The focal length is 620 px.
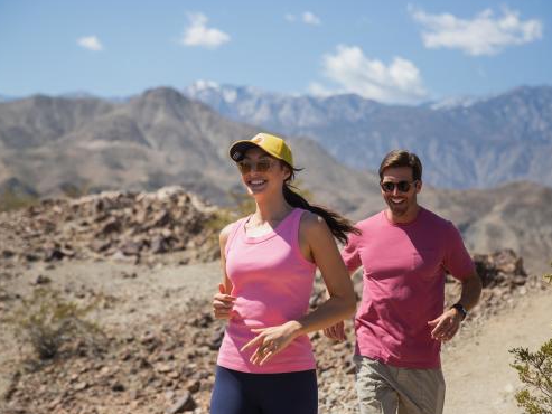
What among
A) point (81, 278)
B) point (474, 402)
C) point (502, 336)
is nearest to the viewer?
point (474, 402)

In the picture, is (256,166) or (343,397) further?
(343,397)

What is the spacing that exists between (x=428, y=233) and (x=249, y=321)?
45.4 inches

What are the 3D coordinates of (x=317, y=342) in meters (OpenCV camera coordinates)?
(0.50, 1.63, 7.37)

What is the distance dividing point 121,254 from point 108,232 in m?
1.53

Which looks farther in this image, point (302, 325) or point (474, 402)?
point (474, 402)

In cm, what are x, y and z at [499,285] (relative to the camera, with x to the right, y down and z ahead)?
(298, 105, 813)

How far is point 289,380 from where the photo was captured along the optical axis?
2.46m

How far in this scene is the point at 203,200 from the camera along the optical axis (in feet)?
53.4

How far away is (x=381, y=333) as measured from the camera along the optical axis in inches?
124

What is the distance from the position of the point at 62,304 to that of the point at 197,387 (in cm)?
324

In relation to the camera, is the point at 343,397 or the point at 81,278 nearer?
the point at 343,397

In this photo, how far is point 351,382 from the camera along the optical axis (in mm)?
5982

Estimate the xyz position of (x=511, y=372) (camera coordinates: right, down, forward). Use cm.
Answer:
(218, 153, 567)

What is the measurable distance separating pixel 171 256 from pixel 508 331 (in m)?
7.30

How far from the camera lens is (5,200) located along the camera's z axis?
73.5ft

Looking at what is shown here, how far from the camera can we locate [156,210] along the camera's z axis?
571 inches

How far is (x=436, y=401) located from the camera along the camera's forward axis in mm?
3119

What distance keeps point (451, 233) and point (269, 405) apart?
1355mm

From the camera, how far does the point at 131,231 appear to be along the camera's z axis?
1375 centimetres

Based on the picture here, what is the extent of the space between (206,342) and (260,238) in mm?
5534

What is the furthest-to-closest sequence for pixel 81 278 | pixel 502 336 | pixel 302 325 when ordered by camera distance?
1. pixel 81 278
2. pixel 502 336
3. pixel 302 325

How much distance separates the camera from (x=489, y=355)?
6.30m
